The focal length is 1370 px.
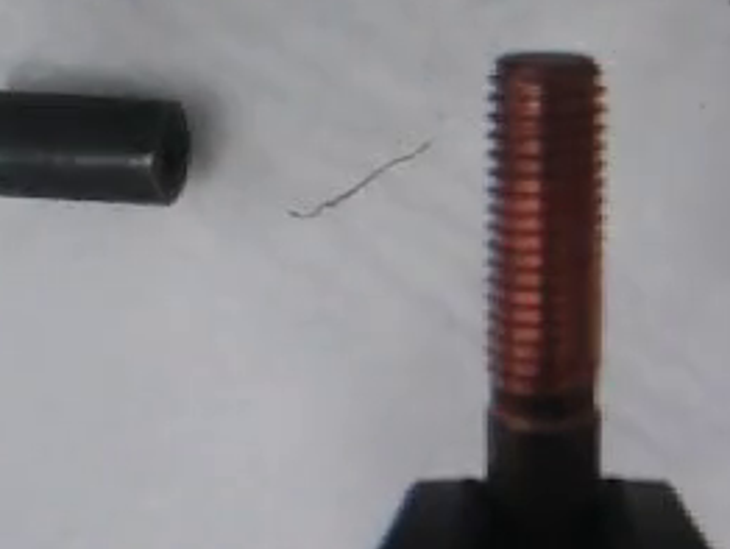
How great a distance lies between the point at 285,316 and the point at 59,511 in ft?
0.18

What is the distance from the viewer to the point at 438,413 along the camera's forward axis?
0.24 metres

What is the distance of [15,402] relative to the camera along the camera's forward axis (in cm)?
24.7

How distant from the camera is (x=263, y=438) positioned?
242mm

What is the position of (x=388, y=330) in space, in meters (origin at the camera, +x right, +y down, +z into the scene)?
(0.004, 0.009, 0.233)

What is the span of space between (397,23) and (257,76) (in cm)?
2.4

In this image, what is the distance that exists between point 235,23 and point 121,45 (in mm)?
19

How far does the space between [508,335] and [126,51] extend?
136mm

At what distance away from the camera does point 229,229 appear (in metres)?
0.23

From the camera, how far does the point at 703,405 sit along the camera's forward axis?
0.23 meters

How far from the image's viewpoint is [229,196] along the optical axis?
9.11 inches

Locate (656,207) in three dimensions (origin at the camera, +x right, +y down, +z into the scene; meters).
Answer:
(0.047, -0.011, 0.221)

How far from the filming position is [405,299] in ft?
0.76

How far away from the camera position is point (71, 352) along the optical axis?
243 millimetres

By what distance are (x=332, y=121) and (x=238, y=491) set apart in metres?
0.07

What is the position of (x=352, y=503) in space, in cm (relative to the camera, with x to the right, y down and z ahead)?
(-0.2, 3.9, 24.2)

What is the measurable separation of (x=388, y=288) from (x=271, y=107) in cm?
3.6

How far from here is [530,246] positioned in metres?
0.11
